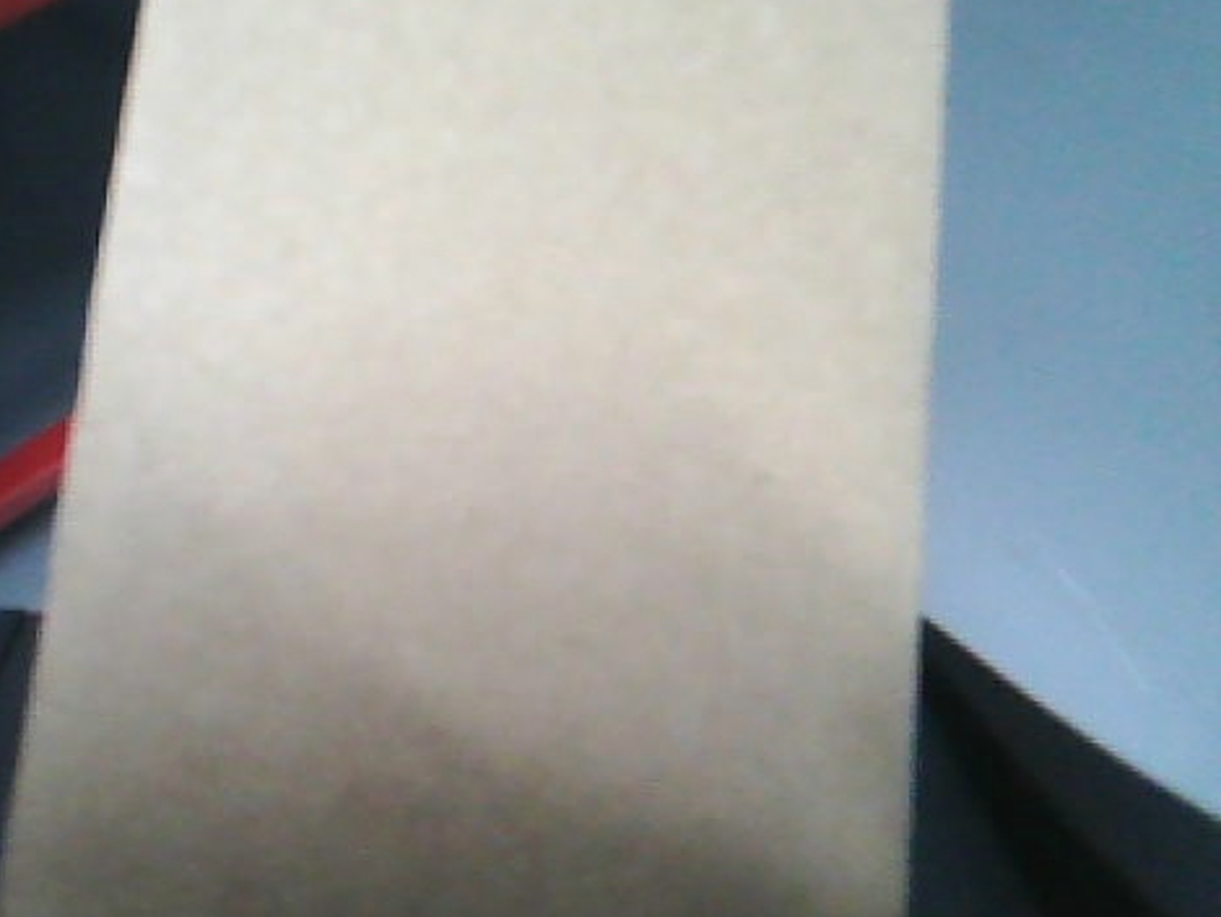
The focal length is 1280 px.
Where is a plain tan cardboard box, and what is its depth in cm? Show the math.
Pixel: (510, 357)
Edges: (86, 363), (927, 403)
Apparent span = sqrt((927 - 86)^2 + (403 - 363)^2) = 842 px
Actual span: about 5.6 cm
Distance = focal length * actual span / apparent span = 1280 * 5.6 / 842 = 8.5 cm
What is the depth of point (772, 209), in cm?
8.7
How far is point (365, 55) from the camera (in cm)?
9.0
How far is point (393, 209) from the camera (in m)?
0.088
